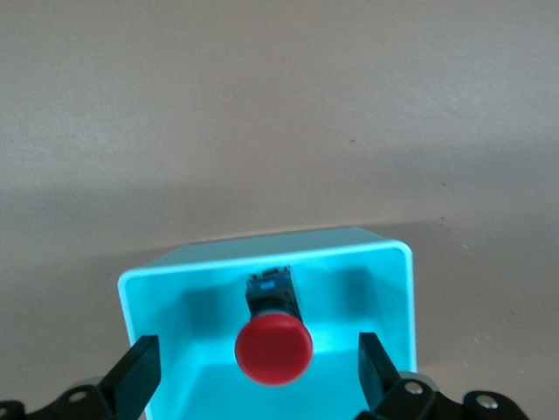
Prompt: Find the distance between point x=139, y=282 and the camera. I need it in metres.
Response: Its depth is about 0.175m.

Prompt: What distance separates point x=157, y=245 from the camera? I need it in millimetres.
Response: The camera is 232mm from point x=157, y=245.

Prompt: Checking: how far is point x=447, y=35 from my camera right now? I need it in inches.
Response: I'd say 8.3in.

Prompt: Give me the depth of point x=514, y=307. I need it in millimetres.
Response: It's roughly 246mm from the lens.

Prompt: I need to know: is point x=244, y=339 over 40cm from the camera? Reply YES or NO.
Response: NO

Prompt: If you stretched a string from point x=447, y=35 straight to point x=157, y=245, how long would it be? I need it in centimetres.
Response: Roughly 23.4cm in a straight line.

